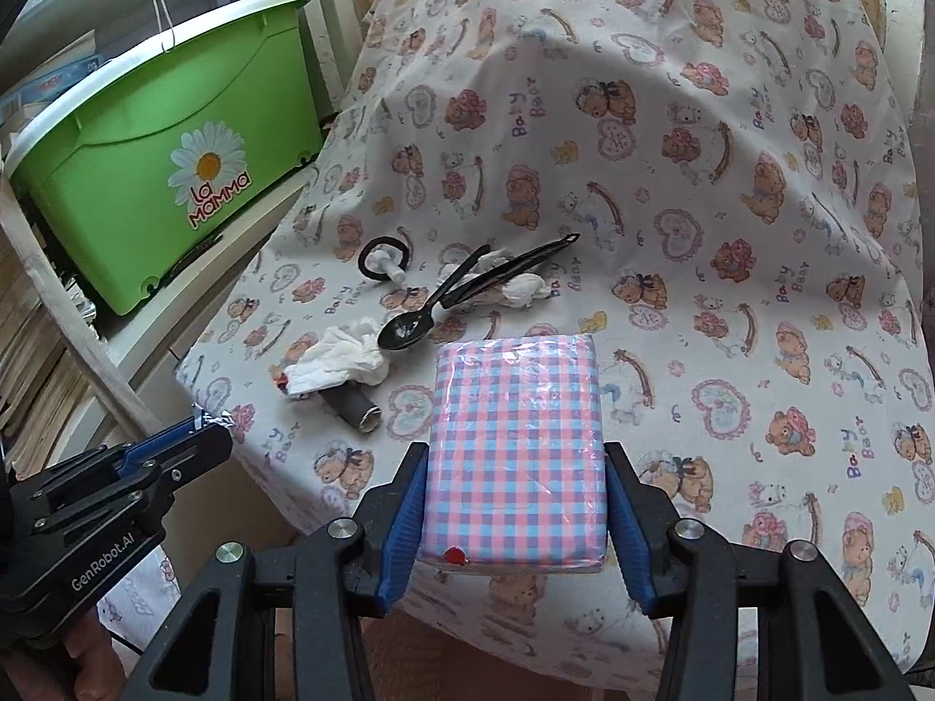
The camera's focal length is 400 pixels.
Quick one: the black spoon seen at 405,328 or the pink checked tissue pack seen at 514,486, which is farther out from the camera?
black spoon
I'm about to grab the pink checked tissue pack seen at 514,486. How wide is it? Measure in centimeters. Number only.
4.7
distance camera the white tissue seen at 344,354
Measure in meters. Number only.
0.218
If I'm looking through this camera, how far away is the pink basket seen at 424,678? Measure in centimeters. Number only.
36.6
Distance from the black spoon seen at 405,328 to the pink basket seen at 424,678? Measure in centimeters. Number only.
45.1
